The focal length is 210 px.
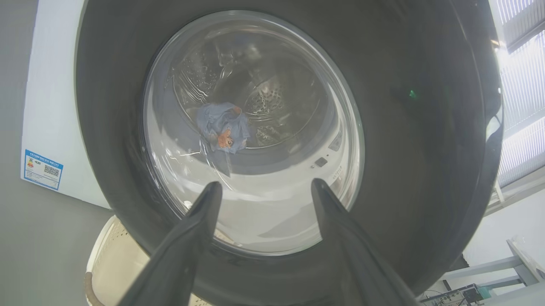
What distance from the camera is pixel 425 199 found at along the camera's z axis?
18.5 centimetres

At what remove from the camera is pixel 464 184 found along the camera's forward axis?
0.542 ft

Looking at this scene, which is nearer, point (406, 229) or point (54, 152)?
point (406, 229)

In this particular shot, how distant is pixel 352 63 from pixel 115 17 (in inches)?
10.32

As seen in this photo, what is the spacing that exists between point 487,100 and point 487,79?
0.048 feet

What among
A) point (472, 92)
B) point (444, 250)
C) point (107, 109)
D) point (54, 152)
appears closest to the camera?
point (472, 92)

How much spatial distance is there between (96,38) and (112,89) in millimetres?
65

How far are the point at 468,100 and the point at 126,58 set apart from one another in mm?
361

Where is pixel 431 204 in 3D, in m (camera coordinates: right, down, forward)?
(0.142, 0.036, 0.183)

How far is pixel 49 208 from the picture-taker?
0.45 metres

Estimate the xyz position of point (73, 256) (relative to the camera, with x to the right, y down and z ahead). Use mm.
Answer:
(-447, 204, 430)

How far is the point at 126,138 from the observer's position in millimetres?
316

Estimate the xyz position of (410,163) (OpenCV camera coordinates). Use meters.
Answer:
(0.122, -0.001, 0.184)

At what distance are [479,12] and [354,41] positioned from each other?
0.266ft

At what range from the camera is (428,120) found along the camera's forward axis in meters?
0.16

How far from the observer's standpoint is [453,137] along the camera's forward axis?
0.16 m

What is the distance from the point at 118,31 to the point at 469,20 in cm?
33.4

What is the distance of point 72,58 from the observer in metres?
0.27

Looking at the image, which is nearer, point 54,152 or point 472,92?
point 472,92

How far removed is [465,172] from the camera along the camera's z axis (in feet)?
0.53

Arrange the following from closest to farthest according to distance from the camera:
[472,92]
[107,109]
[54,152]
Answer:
[472,92], [107,109], [54,152]

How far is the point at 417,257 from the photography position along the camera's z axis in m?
0.20
